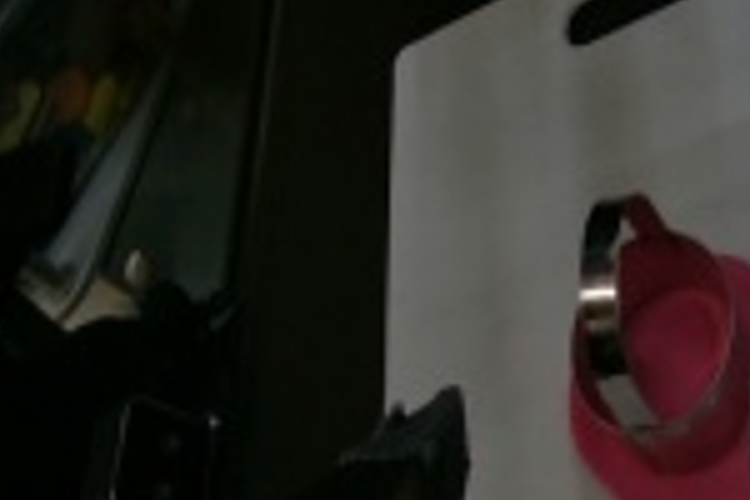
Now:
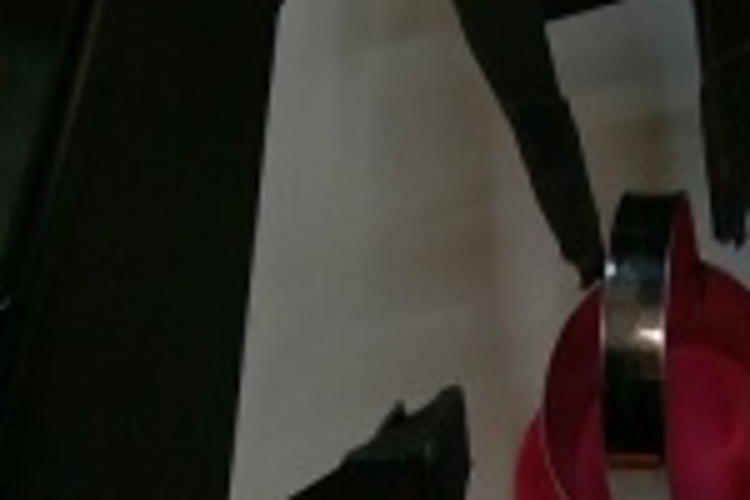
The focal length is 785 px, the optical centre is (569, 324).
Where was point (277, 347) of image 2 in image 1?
[413, 315]
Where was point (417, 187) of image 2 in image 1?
[503, 180]
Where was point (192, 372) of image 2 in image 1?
[358, 341]
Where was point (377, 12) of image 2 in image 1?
[468, 42]
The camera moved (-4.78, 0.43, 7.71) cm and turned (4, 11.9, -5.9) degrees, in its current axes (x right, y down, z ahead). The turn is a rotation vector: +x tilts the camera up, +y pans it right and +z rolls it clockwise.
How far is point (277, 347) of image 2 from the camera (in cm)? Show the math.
Same point in image 1: (413, 315)
Lens distortion: small
With the camera's turn undone = (413, 315) rotated by (-4, -11.9, 5.9) degrees = (233, 345)
Disparity in x = 233 - 277 = -44 px
Pixels from centre = 233 - 569 = -336 px
Depth = (focal length * move right - pixels from centre * move ahead) / disparity = (785 * (-4.78) - (-336) * 7.71) / (-44) = (-3752.3 - (-2590.56)) / (-44) = -1161.74 / (-44) = 26.4 cm
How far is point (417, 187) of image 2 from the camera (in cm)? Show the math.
Same point in image 1: (503, 180)
Lens distortion: small, but non-square pixels can throw off triangulation
Estimated depth ~ 27.8 cm
